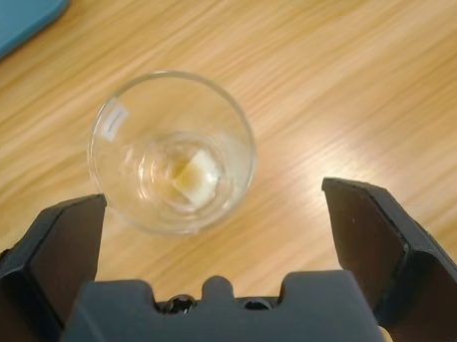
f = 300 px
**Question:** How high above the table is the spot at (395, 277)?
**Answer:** 13.1 cm

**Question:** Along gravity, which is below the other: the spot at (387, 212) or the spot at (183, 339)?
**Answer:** the spot at (387, 212)

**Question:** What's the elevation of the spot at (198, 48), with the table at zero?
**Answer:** 0.0 cm

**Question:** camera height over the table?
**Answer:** 21.0 cm

